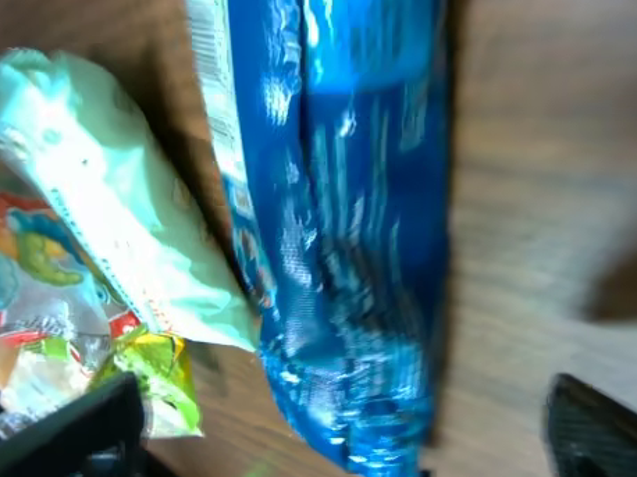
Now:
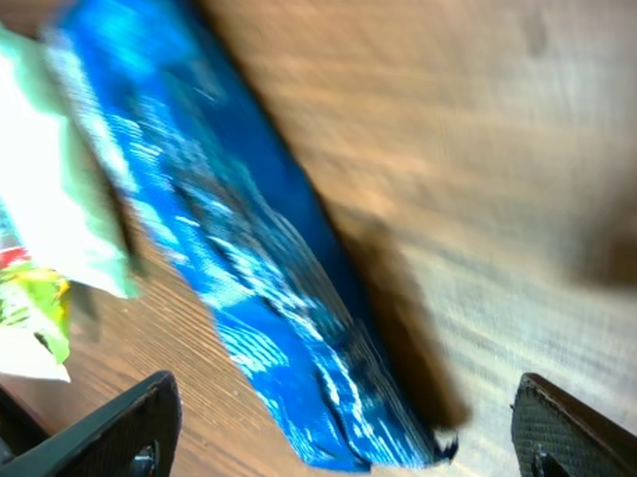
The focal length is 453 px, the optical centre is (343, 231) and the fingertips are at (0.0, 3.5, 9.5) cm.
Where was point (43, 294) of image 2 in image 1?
[161, 358]
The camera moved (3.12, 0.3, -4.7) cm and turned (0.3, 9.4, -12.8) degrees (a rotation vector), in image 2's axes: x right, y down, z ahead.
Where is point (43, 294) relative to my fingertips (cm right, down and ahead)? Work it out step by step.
In image 1: (161, 358)
Lens distortion: small
With the camera's turn undone = (161, 358) rotated by (-0.3, -9.4, 12.8) degrees = (41, 316)
Parallax in y = 316 - 294 = 22 px
Pixels from centre = 316 - 231 = 85 px
Depth = (focal length * move down - pixels from centre * move ahead) / parallax = (453 * 0.3 - 85 * (-4.7)) / 22 = (135.9 - (-399.5)) / 22 = 535.4 / 22 = 24.3 cm
Right of the camera = (x - centre x) * depth / focal length = (43 - 343) * 24.3 / 453 = -16.1 cm
Down from the camera = (y - centre y) * depth / focal length = (294 - 231) * 24.3 / 453 = 3.4 cm
From the fingertips = (right, down, depth) - fingertips = (-16.1, 3.4, 24.3) - (0.0, 3.5, 9.5) = (-16.1, -0.1, 14.8) cm
Is that point where the fingertips would close? no
